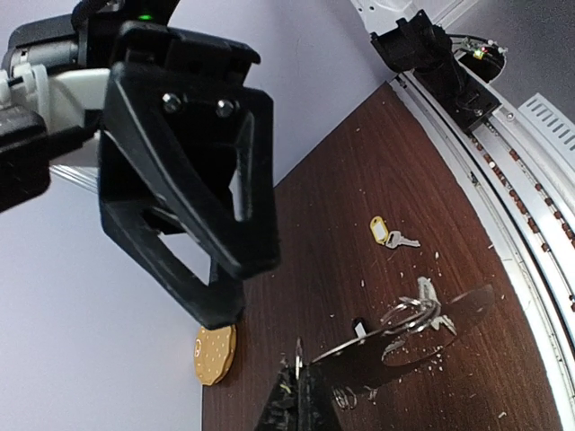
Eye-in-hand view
| the spot at <503, 38>/the spot at <525, 241> closer to camera | spot at <525, 241> |
| distance camera to the spot at <345, 180> (millimetres) | 534 |
| point-to-point distance the spot at <525, 241>–the spot at <432, 353> (millimetres) | 156 |
| farther one between the spot at <242, 123> and the spot at <446, 329> | spot at <446, 329> |
| the spot at <345, 180> / the spot at <482, 253> distance (millimetres) | 296 |
| the spot at <482, 253> depth from viewpoint (millimetres) | 285 |
| the spot at <432, 353> depth from viewpoint (millimetres) | 287 |
